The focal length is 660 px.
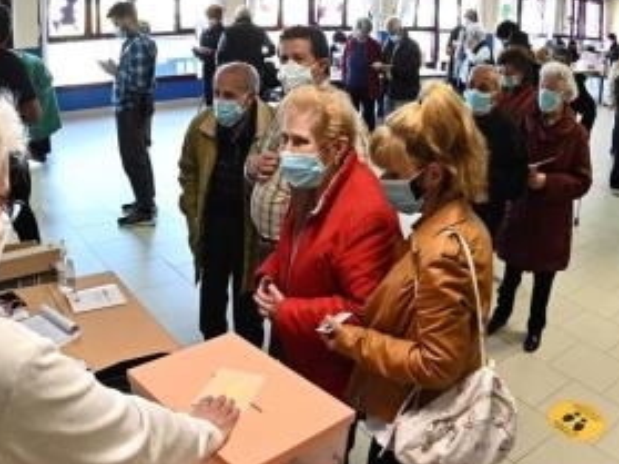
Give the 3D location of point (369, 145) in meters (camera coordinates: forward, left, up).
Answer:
(2.17, -0.18, 0.28)

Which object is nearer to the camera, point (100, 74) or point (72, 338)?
point (72, 338)

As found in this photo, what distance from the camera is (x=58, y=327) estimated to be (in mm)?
2295

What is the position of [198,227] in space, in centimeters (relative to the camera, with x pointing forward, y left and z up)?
(324, 57, 2)

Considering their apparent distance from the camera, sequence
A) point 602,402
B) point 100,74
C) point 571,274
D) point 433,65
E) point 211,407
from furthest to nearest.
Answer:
1. point 433,65
2. point 100,74
3. point 571,274
4. point 602,402
5. point 211,407

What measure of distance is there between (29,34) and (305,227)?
9357 mm

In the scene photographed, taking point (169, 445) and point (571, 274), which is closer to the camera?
point (169, 445)

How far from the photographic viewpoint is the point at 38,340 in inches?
34.6

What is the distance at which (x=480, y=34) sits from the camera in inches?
338

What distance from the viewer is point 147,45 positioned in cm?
547

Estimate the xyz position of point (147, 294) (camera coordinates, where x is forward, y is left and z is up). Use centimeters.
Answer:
(448, 114, -43)

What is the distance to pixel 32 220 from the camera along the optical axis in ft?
13.0

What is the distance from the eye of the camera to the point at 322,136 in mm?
2194

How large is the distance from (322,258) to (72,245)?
3.67m

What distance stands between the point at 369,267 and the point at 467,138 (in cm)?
46

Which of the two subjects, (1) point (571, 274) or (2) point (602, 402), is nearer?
(2) point (602, 402)

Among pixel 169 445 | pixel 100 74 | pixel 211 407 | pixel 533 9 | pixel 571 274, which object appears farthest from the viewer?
pixel 533 9

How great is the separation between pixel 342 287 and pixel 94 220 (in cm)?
422

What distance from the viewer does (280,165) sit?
2.27m

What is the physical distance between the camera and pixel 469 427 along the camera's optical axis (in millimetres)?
1829

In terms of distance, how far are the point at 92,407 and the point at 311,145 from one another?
1.43 metres

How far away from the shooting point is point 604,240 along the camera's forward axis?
6.64m

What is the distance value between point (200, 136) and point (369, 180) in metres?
1.29
